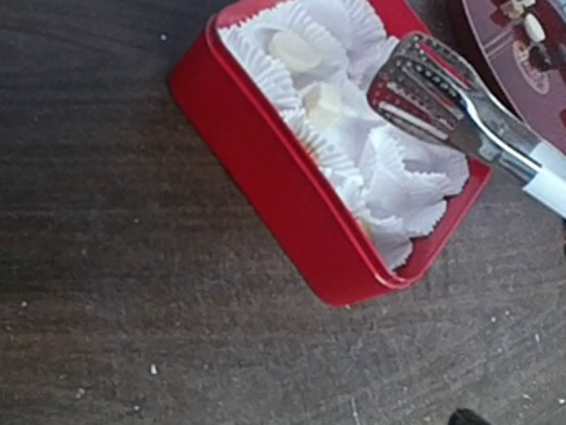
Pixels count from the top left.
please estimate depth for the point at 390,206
about 14.6 in
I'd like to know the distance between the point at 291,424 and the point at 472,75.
about 8.8 in
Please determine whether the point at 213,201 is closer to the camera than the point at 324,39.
yes
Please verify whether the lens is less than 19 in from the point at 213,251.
yes
